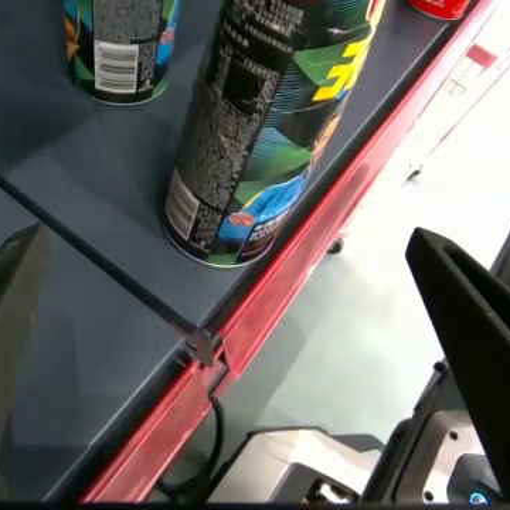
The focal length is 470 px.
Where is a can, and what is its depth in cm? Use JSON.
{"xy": [289, 44], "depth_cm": 14.5}
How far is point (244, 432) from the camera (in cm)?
111.9
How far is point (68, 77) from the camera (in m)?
0.306
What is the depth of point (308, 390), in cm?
121.1
